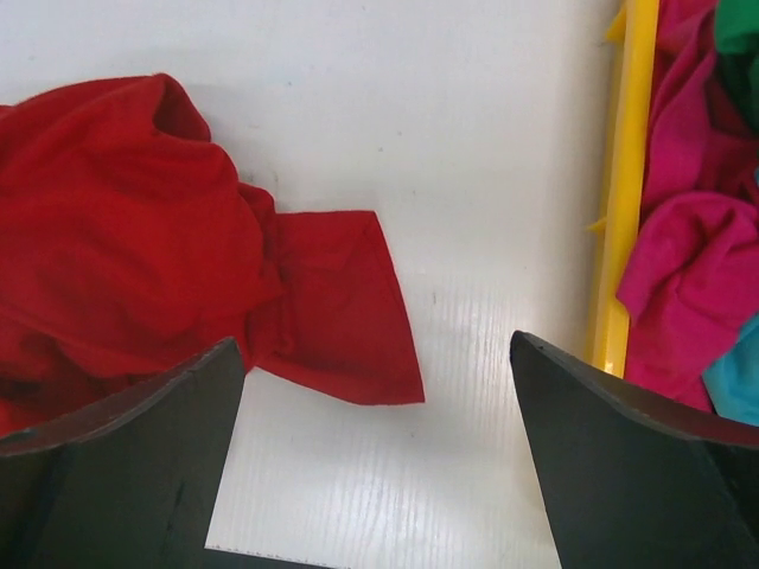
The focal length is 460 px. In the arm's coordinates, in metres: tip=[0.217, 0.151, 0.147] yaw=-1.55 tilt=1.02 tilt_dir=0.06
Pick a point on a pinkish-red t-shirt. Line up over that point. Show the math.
Pinkish-red t-shirt: pixel (688, 237)
Where the gripper would land: (395, 349)
Offset right in the picture: about 0.142 m
Offset up in the picture: about 0.051 m
Picture right, in the arm's axes = (cos(yaw), sin(yaw)) = (cos(-1.55), sin(-1.55)) = (0.021, -1.000)
Picture up, in the arm's axes = (-sin(yaw), cos(yaw)) = (1.000, 0.021)
Move = offset right * picture right + offset up * picture up = 0.142 * (0.021, -1.000) + 0.051 * (1.000, 0.021) = (0.054, -0.141) m
Goal = tip + move = (0.217, 0.151) + (0.054, -0.141) = (0.271, 0.010) m
Distance to move = sqrt(0.054^2 + (-0.141)^2) = 0.151 m
Lined up already (within 0.02 m)? 0.151 >= 0.02, so no
